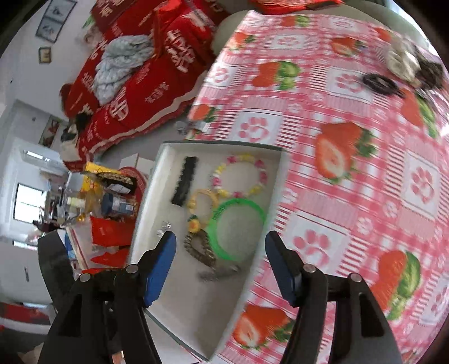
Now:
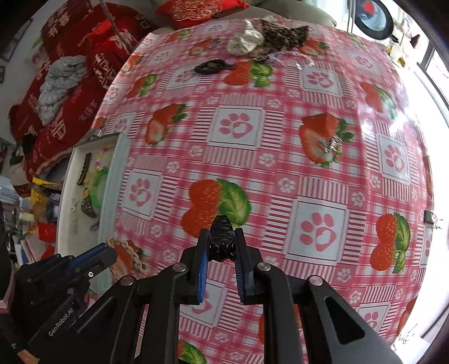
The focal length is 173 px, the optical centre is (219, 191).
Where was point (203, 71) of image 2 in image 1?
[376, 86]
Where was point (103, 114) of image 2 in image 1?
[208, 101]
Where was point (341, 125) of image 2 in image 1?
out of view
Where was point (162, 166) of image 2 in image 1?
[351, 221]
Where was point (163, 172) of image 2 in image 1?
[352, 230]
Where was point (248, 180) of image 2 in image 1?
[424, 255]
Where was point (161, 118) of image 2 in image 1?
[338, 140]
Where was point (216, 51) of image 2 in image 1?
[371, 61]
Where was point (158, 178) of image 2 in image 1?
[343, 237]
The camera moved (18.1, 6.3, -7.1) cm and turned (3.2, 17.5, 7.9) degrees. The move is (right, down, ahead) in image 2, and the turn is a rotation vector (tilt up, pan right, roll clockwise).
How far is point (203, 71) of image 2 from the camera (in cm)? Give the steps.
Same point in image 1: (376, 86)
Lens distortion: too large to triangulate
Depth by eye ≈ 27.0 cm
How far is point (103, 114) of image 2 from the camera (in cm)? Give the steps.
Same point in image 1: (208, 101)
Lens distortion: too large to triangulate
Depth by eye ≈ 35.9 cm
